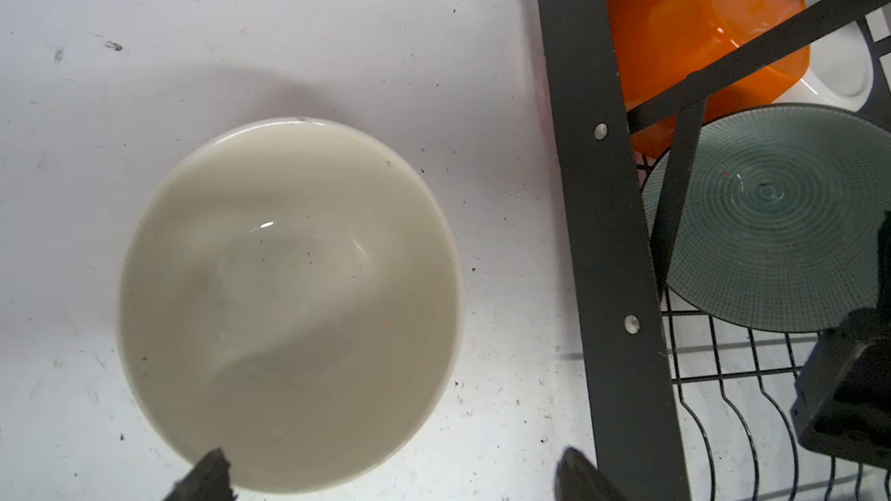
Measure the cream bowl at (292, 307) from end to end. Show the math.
Physical span ≈ 11.1 cm
Opposite edges: (118, 306), (463, 306)
Span in the image = 463 - 118 = 345 px
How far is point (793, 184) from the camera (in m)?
0.226
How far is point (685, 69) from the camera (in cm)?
23.2
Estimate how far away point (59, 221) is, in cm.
19.0
